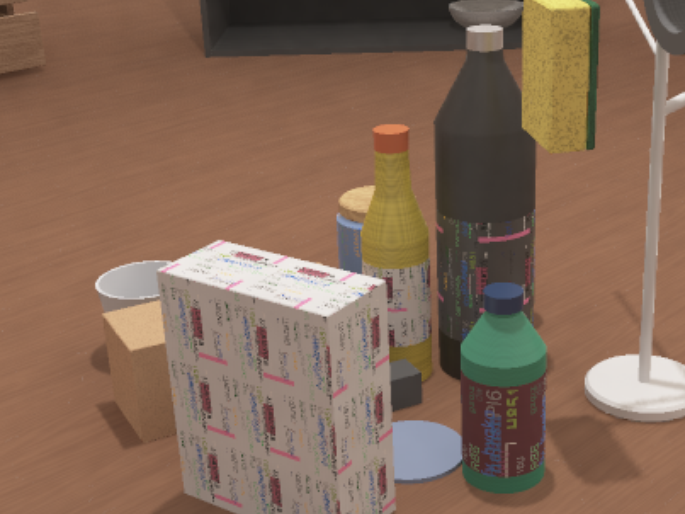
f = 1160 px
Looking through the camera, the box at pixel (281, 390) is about 0.797 m away.
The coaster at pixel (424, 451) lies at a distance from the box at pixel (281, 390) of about 0.184 m.
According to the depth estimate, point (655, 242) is 0.942 m from the camera.
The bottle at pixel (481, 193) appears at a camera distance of 0.967 m.
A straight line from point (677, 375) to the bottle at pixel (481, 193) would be 0.240 m long.
